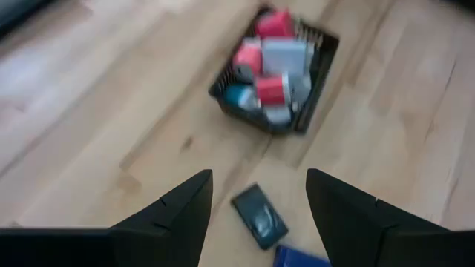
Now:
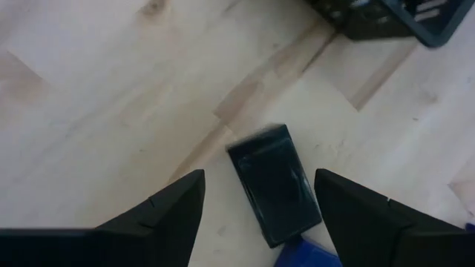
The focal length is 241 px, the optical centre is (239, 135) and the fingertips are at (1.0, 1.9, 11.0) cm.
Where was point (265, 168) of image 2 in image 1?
[251, 205]
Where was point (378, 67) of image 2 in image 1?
[299, 148]
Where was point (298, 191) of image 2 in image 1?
[272, 218]
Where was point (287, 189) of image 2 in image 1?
[266, 217]
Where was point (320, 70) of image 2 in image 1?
[270, 155]
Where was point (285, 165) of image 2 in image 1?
[262, 204]
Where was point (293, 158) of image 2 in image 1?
[266, 200]
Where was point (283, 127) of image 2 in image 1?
[256, 184]
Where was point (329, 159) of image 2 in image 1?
[286, 201]
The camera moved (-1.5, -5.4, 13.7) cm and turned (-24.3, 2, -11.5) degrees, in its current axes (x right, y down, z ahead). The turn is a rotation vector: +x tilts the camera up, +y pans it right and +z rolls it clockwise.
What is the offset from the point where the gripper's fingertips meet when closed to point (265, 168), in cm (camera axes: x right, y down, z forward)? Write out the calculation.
Same point in image 1: (251, 205)
Lens distortion: small
With the camera's turn undone = (251, 205) rotated by (24.3, -2, 11.5) degrees = (239, 101)
Disparity in y = 101 - 168 = -67 px
Pixels from centre = 101 - 135 = -34 px
Depth = (focal length * move down - pixels from centre * move ahead) / disparity = (241 * (-5.4) - (-34) * 13.7) / (-67) = (-1301.4 - (-465.8)) / (-67) = -835.6 / (-67) = 12.5 cm
Right of the camera = (x - centre x) * depth / focal length = (265 - 239) * 12.5 / 241 = 1.3 cm
Down from the camera = (y - centre y) * depth / focal length = (168 - 135) * 12.5 / 241 = 1.7 cm
Offset = (right, down, depth) - fingertips = (1.3, 1.7, 12.5) - (1.0, 1.9, 11.0) = (0.3, -0.2, 1.5) cm
Would the fingertips close on that exact spot? maybe
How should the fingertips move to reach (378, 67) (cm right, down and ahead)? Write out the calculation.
Same point in image 1: (299, 148)
Lens distortion: small
With the camera's turn undone = (299, 148) rotated by (24.3, -2, 11.5) degrees = (300, 55)
Disparity in x = 300 - 378 = -78 px
Pixels from centre = 300 - 239 = 61 px
Depth = (focal length * move right - pixels from centre * move ahead) / disparity = (241 * (-1.5) - 61 * 13.7) / (-78) = (-361.5 - 835.7) / (-78) = -1197.2 / (-78) = 15.3 cm
Right of the camera = (x - centre x) * depth / focal length = (378 - 239) * 15.3 / 241 = 8.8 cm
Down from the camera = (y - centre y) * depth / focal length = (67 - 135) * 15.3 / 241 = -4.3 cm
Offset = (right, down, depth) - fingertips = (8.8, -4.3, 15.3) - (1.0, 1.9, 11.0) = (7.8, -6.2, 4.3) cm
Would the fingertips close on that exact spot? no
